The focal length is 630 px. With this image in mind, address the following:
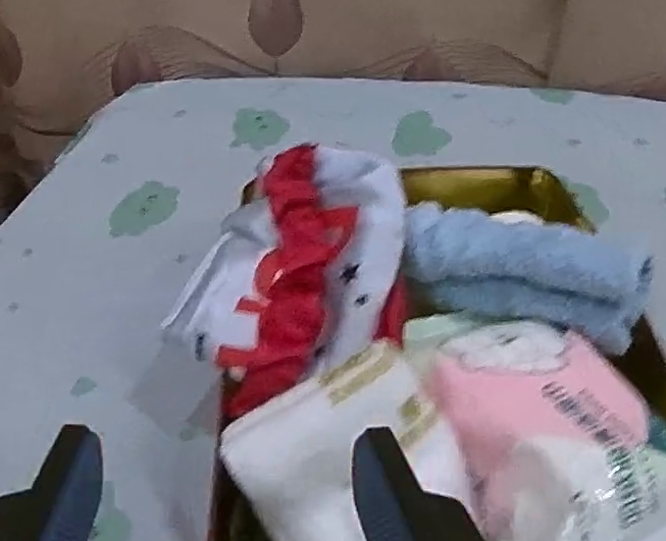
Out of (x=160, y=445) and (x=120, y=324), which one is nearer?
(x=160, y=445)

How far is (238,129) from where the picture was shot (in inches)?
18.92

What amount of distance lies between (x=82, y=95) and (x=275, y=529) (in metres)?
0.523

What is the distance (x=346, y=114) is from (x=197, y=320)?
314 mm

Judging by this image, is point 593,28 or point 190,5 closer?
point 593,28

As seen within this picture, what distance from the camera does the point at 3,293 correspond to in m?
0.328

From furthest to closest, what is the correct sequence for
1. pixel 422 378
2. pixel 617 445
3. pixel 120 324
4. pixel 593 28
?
pixel 593 28
pixel 120 324
pixel 422 378
pixel 617 445

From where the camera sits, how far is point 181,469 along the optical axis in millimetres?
245

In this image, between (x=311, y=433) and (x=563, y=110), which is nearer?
(x=311, y=433)

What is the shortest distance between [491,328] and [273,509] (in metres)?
0.105

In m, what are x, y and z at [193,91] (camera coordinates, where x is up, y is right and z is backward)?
(0.162, -0.122, -0.536)

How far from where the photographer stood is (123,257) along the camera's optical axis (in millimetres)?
357

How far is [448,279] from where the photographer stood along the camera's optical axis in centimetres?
24.7

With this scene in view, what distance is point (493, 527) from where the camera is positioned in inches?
7.22

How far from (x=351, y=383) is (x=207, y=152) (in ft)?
1.048

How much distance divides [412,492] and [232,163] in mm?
373

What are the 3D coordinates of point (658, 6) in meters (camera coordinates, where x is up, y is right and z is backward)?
(0.223, 0.292, -0.458)

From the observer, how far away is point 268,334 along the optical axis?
217 millimetres

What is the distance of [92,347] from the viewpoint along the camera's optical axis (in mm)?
298

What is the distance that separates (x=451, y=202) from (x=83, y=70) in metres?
0.410

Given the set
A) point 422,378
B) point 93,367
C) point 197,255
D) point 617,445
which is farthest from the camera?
point 197,255

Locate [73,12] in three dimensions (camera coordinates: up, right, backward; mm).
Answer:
(244, -234, -513)

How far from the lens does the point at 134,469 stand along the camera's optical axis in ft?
0.800
